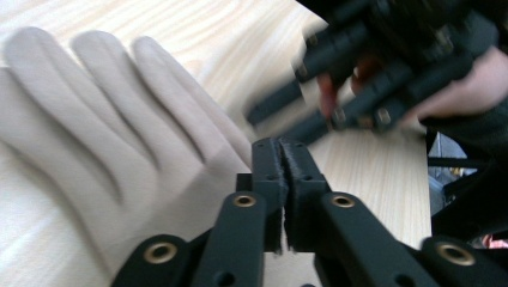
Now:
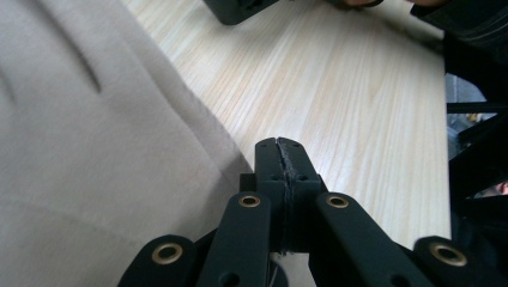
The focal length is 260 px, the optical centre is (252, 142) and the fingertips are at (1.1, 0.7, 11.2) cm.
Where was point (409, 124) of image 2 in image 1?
[399, 188]
